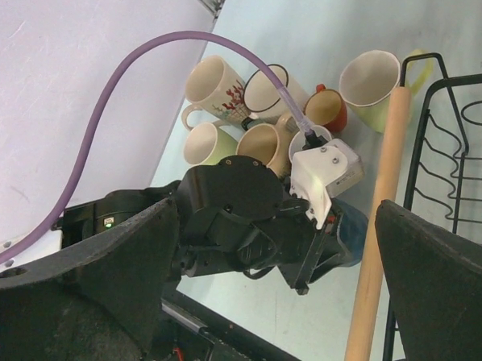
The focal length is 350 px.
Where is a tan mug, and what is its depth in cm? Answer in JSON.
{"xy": [213, 89], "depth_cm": 61.7}
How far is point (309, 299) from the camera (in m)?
0.51
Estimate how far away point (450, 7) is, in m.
0.54
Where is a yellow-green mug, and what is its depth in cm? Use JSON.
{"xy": [370, 76], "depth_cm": 48.2}
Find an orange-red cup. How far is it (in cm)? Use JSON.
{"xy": [325, 106], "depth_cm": 55.4}
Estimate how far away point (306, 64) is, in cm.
66.9
